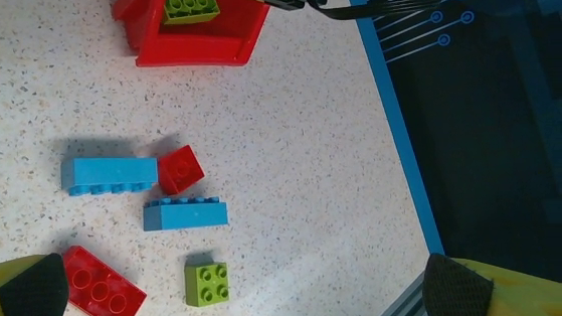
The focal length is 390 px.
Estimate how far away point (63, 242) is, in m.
0.281
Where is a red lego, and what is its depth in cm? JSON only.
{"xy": [101, 292], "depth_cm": 27.0}
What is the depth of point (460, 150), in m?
0.599
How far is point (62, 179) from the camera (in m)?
0.285
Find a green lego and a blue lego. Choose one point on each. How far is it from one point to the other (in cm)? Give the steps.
Green lego: at (205, 280), depth: about 32.5 cm
Blue lego: at (167, 213), depth: about 30.3 cm
Offset across the image: about 6.6 cm
Depth offset = 32.5 - 30.3 = 2.2 cm
Total distance = sqrt(offset across the image^2 + depth offset^2) = sqrt(6.6^2 + 2.2^2) = 7.0 cm
